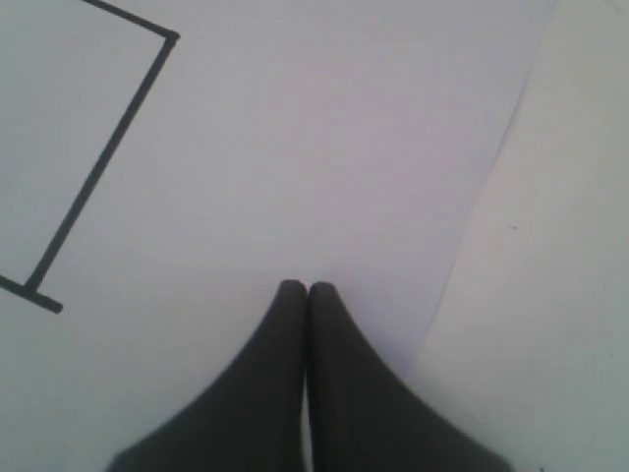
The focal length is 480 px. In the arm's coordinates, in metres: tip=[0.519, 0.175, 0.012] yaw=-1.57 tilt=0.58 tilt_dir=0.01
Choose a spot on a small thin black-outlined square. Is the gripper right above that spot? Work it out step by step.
Small thin black-outlined square: at (27, 290)
Spot straight below the gripper: (310, 342)
Gap right in the image: about -0.076 m
Gap up in the image: about 0.013 m
Image right, in the arm's axes = (cos(yaw), sin(yaw)) = (cos(-1.57), sin(-1.57)) = (0.001, -1.000)
Image up, in the arm's axes = (-sin(yaw), cos(yaw)) = (1.000, 0.001)
Move = gap right * image right + gap up * image up = -0.076 * (0.001, -1.000) + 0.013 * (1.000, 0.001) = (0.013, 0.076) m
New position = tip + move = (0.519, 0.175) + (0.013, 0.076) = (0.532, 0.251) m
Length of the move = sqrt(0.013^2 + 0.076^2) = 0.077 m
Lined up (within 0.02 m)? 0.077 >= 0.02, so no
